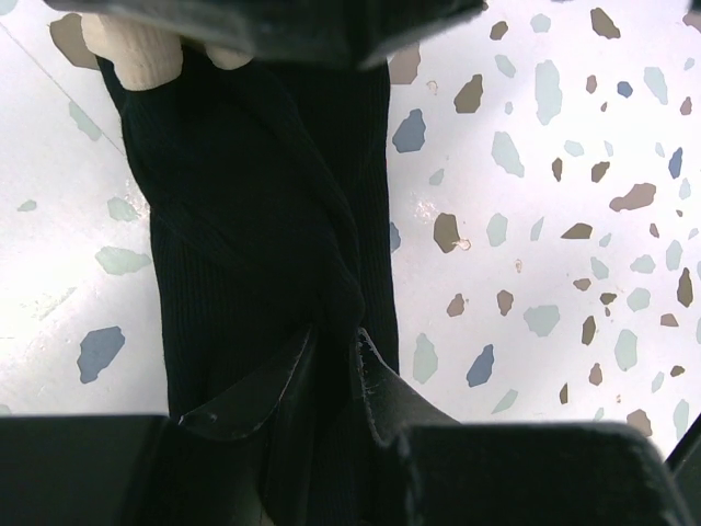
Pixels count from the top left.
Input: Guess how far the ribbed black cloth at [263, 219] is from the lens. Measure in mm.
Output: 133 millimetres from the camera.
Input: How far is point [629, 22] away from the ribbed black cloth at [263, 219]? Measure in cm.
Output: Estimated: 20.0 centimetres.
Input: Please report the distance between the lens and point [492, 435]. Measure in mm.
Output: Its depth is about 33 millimetres.
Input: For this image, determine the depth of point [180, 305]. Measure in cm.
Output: Depth: 13.9 centimetres.
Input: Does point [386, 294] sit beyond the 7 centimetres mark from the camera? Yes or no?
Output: Yes.
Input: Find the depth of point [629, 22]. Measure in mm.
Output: Estimated at 201 millimetres.
